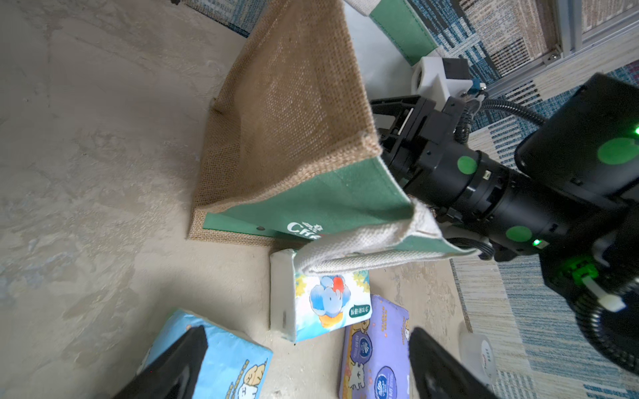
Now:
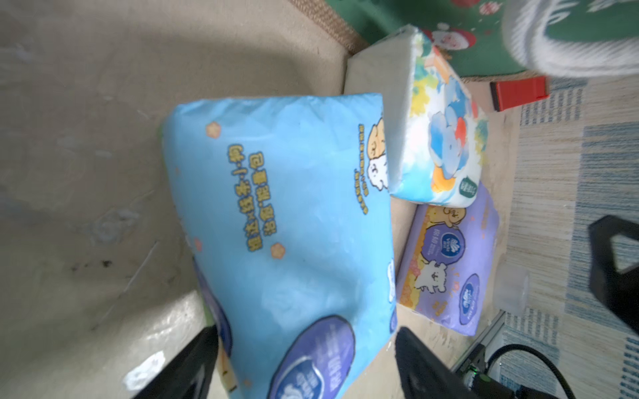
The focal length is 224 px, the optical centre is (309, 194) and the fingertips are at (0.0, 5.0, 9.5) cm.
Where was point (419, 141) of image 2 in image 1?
[304, 308]
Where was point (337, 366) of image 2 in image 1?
out of view
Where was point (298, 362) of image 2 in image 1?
out of view
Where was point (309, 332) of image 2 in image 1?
out of view
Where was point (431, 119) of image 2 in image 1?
[310, 293]
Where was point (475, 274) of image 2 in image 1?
[385, 367]
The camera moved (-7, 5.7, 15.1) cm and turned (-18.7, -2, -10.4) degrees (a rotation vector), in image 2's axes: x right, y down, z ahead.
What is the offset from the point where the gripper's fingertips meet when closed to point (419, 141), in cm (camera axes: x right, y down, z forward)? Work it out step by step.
Match in image 1: (304, 308)
Lens distortion: small
Corrected for the turn = (304, 308) rotated by (18.7, 2, 10.4) degrees = (300, 225)
Shift in x = 300 - 419 = -119 px
Pixels from centre = 300 - 309 = -9 px
Depth = (focal length * move right - pixels from centre * move ahead) / shift = (224 * (-7) - (-9) * 15.1) / (-119) = (-1568 - (-135.9)) / (-119) = -1432.1 / (-119) = 12.0 cm
Right of the camera ~ 6.0 cm
Down from the camera ~ -2.6 cm
From the fingertips = (right, down, depth) - fingertips = (6.0, -2.6, 12.0) - (0.0, 5.0, 9.5) = (6.0, -7.6, 2.5) cm
Would closing now pinch that exact spot? no
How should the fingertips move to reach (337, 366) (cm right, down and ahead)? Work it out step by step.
Match in image 1: out of view, so can't triangulate
Depth by eye ~ 9.4 cm
Right of the camera ~ 1.2 cm
Down from the camera ~ 6.9 cm
From the fingertips = (right, down, depth) - fingertips = (1.2, 6.9, 9.4) - (0.0, 5.0, 9.5) = (1.2, 1.9, -0.1) cm
Would closing now pinch that exact spot? maybe
